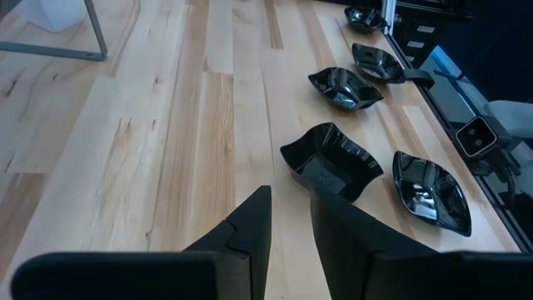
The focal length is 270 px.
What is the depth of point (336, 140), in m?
0.309
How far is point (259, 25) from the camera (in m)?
0.486
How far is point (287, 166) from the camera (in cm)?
29.7
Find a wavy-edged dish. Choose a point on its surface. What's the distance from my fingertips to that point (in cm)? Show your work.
Where the fingertips would meet: pixel (293, 199), depth ≈ 11.0 cm
Wavy-edged dish: pixel (331, 162), depth ≈ 31.7 cm
Ahead = object depth - fingertip depth = 31.7 - 11.0 = 20.7 cm
Right of the fingertips ≈ 6.5 cm
Down from the fingertips ≈ -0.7 cm
Distance = √(ahead² + right² + down²) = √(20.7² + 6.5² + (-0.7)²) = 21.7 cm
